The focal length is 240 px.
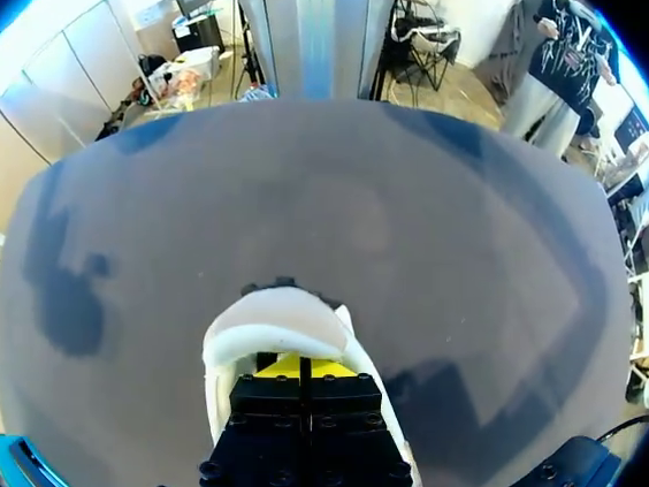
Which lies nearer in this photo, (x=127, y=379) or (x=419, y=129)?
(x=127, y=379)

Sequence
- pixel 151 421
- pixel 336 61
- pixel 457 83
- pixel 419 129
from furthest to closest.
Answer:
1. pixel 457 83
2. pixel 336 61
3. pixel 419 129
4. pixel 151 421

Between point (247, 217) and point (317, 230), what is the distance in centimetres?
6.6

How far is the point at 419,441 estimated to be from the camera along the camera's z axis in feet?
0.473

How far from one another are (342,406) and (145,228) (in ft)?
0.844

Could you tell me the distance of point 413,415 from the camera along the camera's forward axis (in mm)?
155

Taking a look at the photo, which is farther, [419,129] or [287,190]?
[419,129]

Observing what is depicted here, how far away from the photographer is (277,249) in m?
0.207

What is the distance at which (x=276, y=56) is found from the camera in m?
0.484

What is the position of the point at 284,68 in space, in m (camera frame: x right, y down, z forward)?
(-0.093, -0.459, 0.510)

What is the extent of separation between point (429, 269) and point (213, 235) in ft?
0.658

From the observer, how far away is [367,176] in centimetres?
23.9

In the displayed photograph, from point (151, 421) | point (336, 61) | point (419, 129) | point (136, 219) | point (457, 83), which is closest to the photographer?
point (151, 421)

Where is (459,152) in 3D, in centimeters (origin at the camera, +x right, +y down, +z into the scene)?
(17.5, -11.8, 26.4)

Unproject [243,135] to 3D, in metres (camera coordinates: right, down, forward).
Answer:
(-0.095, -0.132, 0.261)

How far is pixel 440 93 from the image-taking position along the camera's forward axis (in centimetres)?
157.8

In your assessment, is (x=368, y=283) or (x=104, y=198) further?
(x=104, y=198)

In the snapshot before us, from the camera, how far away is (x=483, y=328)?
18.3cm

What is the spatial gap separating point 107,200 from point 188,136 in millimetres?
144

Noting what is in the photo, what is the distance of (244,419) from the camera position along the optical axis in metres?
0.059

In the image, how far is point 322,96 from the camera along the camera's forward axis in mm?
563

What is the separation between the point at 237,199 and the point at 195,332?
0.131 m

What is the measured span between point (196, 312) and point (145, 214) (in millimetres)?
135
